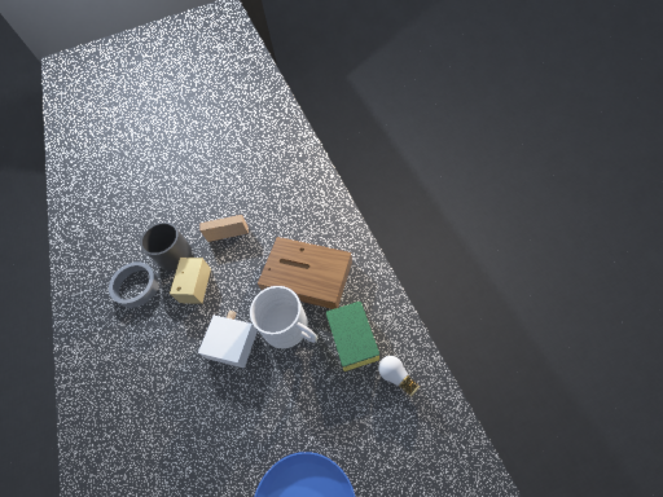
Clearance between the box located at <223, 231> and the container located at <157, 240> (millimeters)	36 mm
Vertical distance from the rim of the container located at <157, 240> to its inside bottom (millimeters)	68 mm
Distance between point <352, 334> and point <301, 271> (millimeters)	160 mm
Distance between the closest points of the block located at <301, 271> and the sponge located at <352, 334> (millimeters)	10 mm
